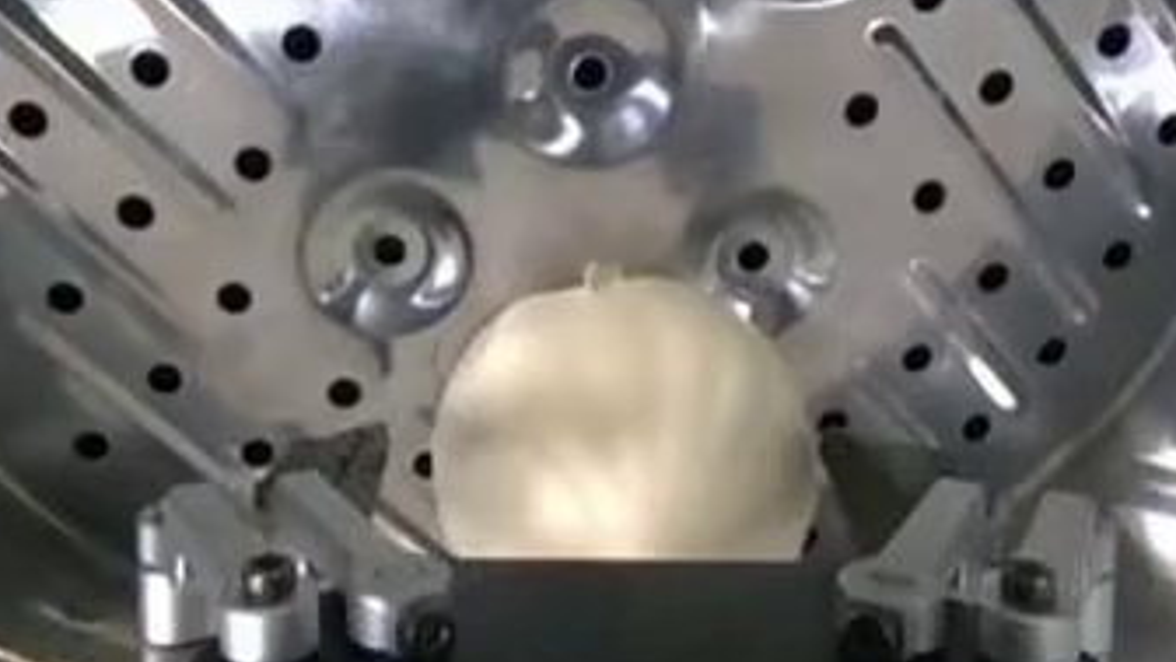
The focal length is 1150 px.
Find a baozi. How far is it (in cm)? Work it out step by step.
Location: (614, 432)
Endpoints: (439, 413), (806, 413)
Size in pixels = 806 - 439 = 367 px
Real size: about 7.6 cm
Distance = focal length * real size / size in pixels = 1150 * 7.6 / 367 = 23.8 cm
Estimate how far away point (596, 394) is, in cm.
22.8
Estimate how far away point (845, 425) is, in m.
0.24
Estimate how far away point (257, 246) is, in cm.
22.0
